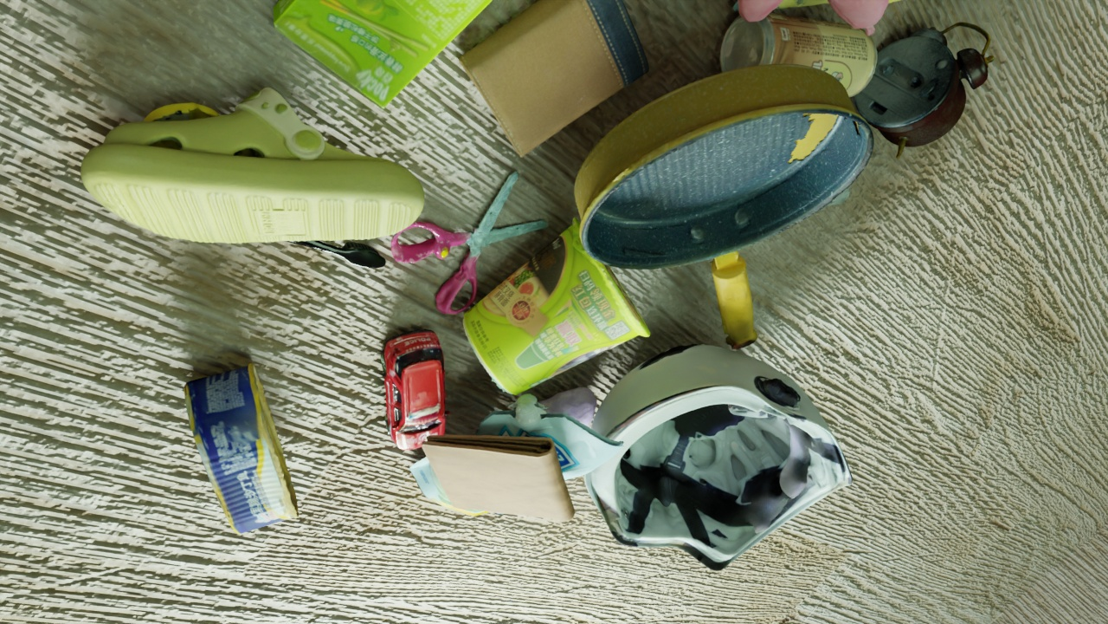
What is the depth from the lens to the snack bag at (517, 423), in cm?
70.3
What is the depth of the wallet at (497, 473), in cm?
67.4
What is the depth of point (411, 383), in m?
0.645
